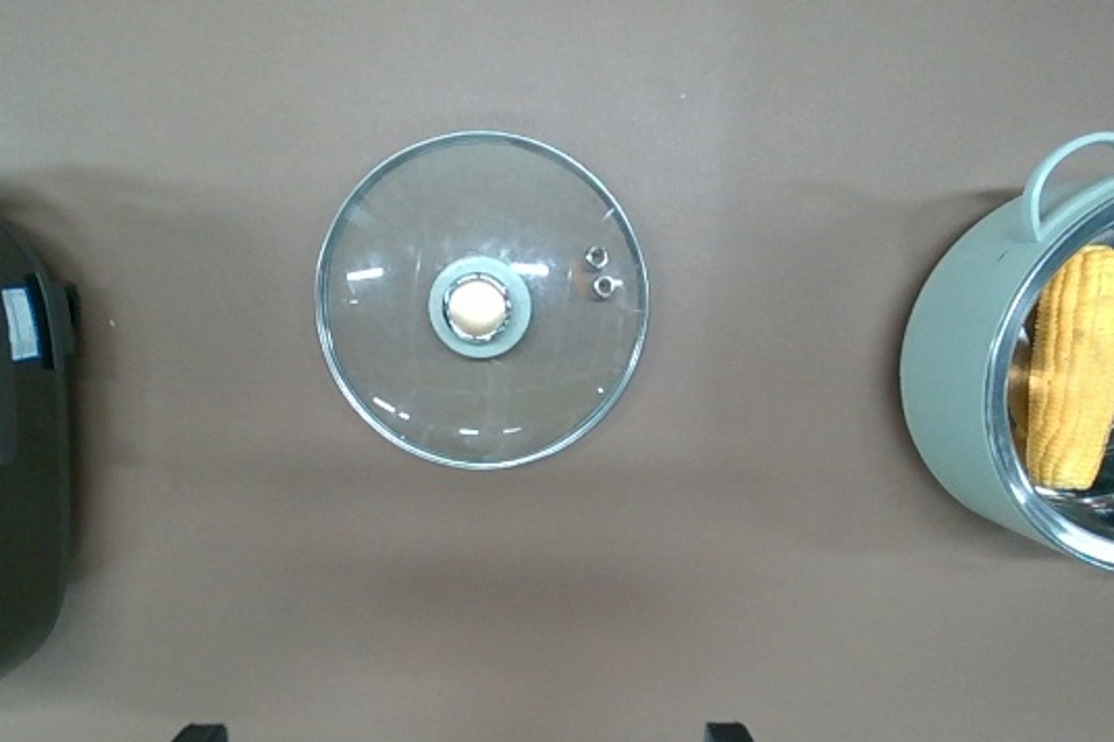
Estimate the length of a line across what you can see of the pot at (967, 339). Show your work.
True span ≈ 21.7 cm
Edge pixels: (1039, 167), (1039, 539)
Apparent span = 539 − 167 = 372 px
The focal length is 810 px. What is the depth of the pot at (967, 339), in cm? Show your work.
Depth = focal length × true span / apparent span = 810 × 21.7 / 372 = 47.2 cm
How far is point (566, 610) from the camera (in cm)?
62.5
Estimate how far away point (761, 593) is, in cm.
62.0
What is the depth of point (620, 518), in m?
0.61
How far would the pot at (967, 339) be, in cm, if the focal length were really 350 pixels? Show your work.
Depth = focal length × true span / apparent span = 350 × 21.7 / 372 = 20.4 cm
